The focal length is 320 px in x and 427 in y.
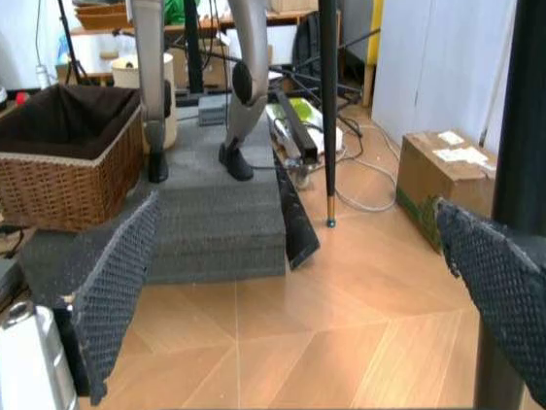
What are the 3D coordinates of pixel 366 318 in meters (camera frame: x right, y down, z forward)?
(0.252, 0.228, 0.852)

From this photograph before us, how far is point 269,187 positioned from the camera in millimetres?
1124

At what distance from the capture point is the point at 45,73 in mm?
2203

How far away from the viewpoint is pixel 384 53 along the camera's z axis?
67.47 inches

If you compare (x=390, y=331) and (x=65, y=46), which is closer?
(x=390, y=331)

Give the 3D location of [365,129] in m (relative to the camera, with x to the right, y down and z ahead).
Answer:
(0.537, -0.330, 1.826)

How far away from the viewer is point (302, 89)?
6.857 ft

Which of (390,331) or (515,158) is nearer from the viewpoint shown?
(515,158)

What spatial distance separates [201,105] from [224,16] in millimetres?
912

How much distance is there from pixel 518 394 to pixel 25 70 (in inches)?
121.00

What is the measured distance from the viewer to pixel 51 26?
2229 millimetres

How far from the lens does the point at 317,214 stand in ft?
3.975

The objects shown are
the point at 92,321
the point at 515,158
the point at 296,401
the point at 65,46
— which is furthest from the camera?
the point at 65,46

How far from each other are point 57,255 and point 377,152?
55.05 inches

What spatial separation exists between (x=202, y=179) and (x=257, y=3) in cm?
51.2

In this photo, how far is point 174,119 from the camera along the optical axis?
1.378m

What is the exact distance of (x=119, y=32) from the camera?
1966 mm

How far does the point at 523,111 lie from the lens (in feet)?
0.845

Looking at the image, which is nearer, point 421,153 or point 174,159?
point 421,153

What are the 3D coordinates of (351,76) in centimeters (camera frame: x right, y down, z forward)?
(63.1, -78.4, 253.6)

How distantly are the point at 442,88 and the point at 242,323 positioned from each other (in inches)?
41.89

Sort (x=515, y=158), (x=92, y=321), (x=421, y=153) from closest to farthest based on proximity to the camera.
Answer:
(x=92, y=321), (x=515, y=158), (x=421, y=153)

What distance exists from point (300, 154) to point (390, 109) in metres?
0.679
